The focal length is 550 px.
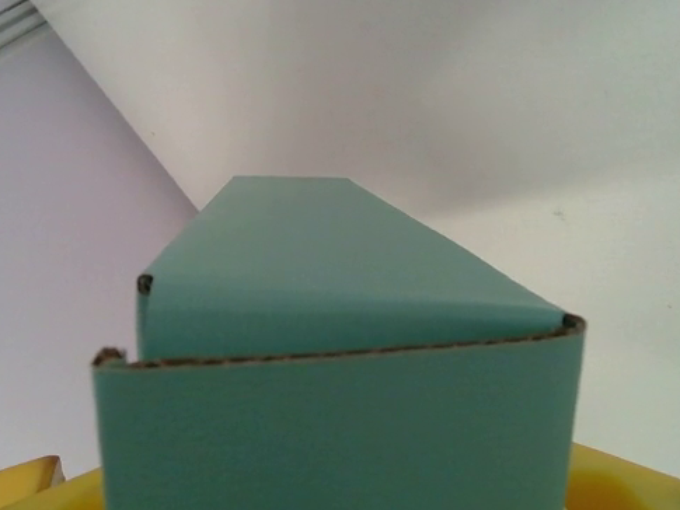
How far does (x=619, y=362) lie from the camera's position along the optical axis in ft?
0.781

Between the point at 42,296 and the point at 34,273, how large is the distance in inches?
1.20

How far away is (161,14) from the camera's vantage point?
1.213ft

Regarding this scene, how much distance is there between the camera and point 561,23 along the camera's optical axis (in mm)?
152

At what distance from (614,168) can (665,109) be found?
0.093ft

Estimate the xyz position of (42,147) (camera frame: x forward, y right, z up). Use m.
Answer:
(0.683, -0.382, 0.138)

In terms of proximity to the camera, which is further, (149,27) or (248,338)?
(149,27)

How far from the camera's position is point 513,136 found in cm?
19.6

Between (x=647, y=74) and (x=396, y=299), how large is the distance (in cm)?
12.8

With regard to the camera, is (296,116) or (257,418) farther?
(296,116)

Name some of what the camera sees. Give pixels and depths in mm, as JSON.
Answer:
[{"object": "box", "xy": [332, 451], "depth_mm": 50}]

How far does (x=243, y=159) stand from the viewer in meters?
0.450

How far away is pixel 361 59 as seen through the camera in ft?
0.765

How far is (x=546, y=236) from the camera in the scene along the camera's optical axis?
0.724ft

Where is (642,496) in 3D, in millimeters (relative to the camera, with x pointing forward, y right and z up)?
(66, 36, -29)

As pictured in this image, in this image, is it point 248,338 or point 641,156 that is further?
point 641,156

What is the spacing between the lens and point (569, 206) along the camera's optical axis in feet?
0.653

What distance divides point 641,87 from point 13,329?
73.1 cm
